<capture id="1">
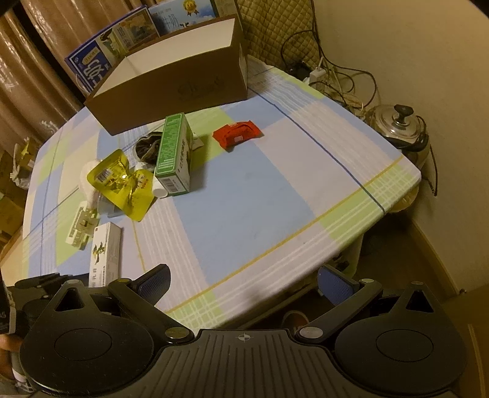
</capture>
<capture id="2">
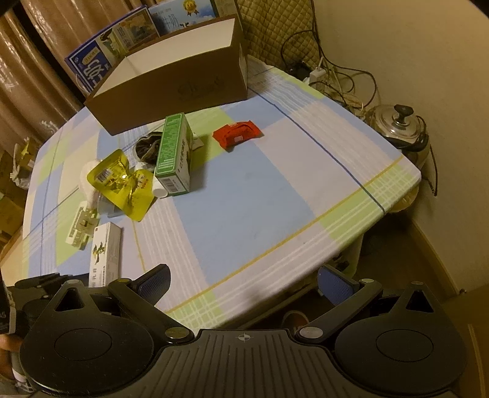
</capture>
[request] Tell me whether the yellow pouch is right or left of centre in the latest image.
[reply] left
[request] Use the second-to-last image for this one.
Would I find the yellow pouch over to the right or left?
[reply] left
